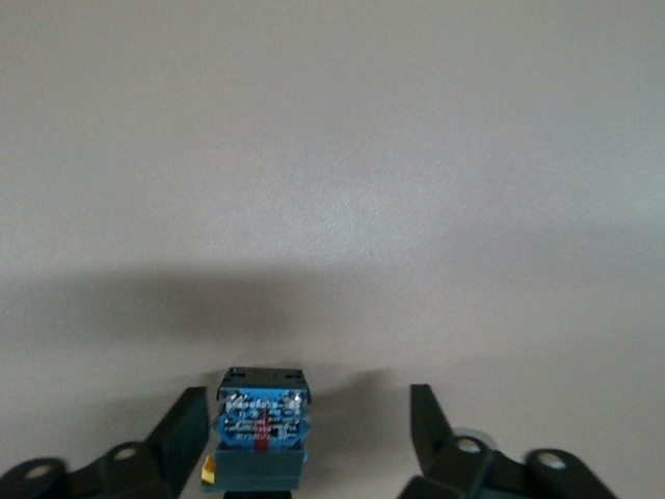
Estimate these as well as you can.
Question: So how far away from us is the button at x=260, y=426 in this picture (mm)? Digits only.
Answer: 146

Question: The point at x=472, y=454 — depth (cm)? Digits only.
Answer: 10.4

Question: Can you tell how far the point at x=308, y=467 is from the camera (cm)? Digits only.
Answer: 17.5

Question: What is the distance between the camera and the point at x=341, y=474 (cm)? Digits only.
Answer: 17.6

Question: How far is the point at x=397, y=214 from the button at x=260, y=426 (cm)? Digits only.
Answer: 10.3

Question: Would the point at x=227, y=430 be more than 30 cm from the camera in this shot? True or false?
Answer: false

